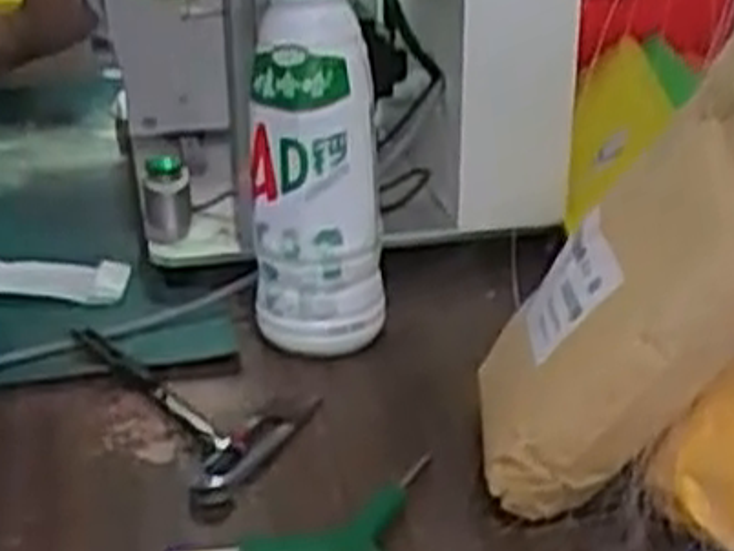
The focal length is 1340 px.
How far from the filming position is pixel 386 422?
24.42 inches

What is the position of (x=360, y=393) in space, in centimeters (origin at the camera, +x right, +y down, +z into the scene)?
(-0.3, 5.8, 65.9)

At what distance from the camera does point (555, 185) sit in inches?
31.59

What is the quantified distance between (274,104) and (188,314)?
128 mm

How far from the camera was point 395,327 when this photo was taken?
72.2cm

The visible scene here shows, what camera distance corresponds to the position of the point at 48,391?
657 mm

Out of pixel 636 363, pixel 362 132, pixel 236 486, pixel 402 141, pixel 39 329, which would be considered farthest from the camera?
pixel 402 141

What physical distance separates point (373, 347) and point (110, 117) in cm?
46.9

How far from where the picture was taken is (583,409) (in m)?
0.532

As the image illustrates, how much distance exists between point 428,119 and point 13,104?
1.609 ft

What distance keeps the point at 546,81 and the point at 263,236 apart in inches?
7.10

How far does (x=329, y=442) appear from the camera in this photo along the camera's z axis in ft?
2.024

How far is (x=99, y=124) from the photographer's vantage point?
1.083 m

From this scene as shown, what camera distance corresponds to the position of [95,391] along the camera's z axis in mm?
656

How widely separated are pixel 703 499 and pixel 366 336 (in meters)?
0.231

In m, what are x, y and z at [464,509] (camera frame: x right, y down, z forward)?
(0.041, 0.098, 0.559)

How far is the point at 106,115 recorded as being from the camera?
1.090 meters

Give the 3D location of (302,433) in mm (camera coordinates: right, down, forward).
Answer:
(-30, 74, 623)

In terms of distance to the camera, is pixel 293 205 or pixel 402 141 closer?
pixel 293 205

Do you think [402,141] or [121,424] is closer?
[121,424]

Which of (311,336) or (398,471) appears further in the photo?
(311,336)

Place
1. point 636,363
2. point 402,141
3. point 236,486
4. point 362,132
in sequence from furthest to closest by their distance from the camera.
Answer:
point 402,141 > point 362,132 > point 236,486 > point 636,363

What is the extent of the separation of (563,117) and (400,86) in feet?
0.489
